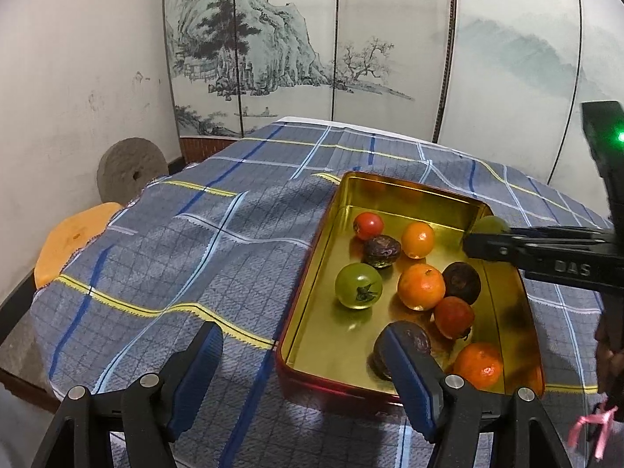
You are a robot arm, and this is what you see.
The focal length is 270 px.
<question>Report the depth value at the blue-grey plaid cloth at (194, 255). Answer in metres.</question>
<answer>roughly 0.255 m</answer>
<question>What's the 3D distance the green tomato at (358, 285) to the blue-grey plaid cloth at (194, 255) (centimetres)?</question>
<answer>roughly 16.1 cm</answer>
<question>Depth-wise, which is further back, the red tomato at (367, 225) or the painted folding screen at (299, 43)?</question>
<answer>the painted folding screen</answer>
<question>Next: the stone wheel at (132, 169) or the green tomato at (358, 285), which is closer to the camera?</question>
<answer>the green tomato</answer>
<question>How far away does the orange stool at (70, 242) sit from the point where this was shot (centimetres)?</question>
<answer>roughly 52.1 cm</answer>
